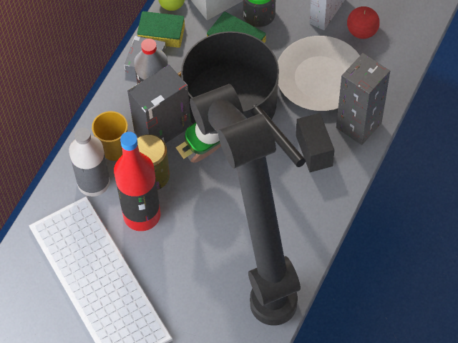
<question>Would you say the pot at (244, 73) or pixel (294, 275) is farther from the camera?</question>
<answer>The pot at (244, 73) is the more distant one.</answer>
<question>At what distance from the camera does the keyboard at (97, 276) appear? Roughly is fine.</question>
<answer>Roughly 8 feet from the viewpoint.</answer>
<question>Give the depth of the sponge at (162, 28) relative to the camera. Roughly is fine.</question>
<answer>I'd estimate 9 feet.</answer>
<question>How far from the camera would you say pixel (140, 65) is? Roughly is fine.</question>
<answer>That's 8 feet.</answer>
<question>Which of pixel (46, 151) and pixel (304, 277) is at the greater distance from the camera?</question>
<answer>Pixel (46, 151) is farther.</answer>
<question>Please estimate how far the pot at (244, 73) lies from the box at (160, 105). Roughly is fine.</question>
<answer>About 1 foot, straight-line.</answer>
